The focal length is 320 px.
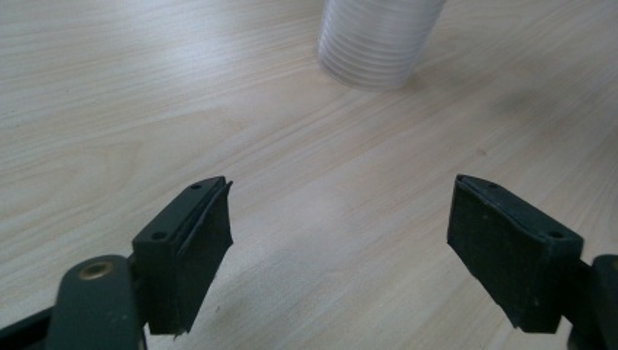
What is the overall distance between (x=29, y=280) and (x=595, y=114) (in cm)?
36.2

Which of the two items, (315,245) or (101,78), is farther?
(101,78)

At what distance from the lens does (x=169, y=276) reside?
6.6 centimetres

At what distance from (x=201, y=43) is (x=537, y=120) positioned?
244mm

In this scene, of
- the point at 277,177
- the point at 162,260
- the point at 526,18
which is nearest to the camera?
the point at 162,260

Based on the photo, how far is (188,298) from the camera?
0.072 meters

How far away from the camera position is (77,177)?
0.478 feet

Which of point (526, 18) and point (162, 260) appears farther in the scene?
point (526, 18)

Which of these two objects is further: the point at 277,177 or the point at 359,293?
the point at 277,177

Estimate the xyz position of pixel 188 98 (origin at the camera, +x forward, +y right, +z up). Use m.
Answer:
(0.184, -0.070, 0.045)

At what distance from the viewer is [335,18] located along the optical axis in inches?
7.47

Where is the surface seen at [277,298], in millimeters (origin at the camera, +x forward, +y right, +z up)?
(130, -13, -51)

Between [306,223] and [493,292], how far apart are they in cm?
8.6

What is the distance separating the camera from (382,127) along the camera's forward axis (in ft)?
0.645

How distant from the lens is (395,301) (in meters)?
0.137

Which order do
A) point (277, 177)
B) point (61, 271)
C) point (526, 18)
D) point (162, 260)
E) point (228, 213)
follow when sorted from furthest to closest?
point (526, 18) > point (277, 177) > point (61, 271) > point (228, 213) > point (162, 260)

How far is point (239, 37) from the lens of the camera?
0.225m

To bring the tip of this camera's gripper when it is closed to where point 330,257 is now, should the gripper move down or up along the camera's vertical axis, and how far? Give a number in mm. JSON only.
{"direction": "down", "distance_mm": 30}

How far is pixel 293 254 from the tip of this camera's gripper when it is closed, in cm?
4.3

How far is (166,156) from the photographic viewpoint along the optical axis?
0.159m

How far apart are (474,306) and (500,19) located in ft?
0.975

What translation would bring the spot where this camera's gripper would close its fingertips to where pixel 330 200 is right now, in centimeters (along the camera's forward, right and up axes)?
(4.7, 0.1, -0.5)

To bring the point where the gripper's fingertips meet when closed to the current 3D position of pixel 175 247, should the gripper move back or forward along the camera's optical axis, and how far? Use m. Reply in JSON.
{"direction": "back", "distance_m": 0.048}

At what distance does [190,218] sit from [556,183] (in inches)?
8.53

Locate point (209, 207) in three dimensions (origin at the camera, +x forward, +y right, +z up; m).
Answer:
(0.082, -0.026, -0.008)

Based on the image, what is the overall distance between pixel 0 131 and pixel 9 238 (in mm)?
60

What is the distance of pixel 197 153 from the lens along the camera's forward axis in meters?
0.163
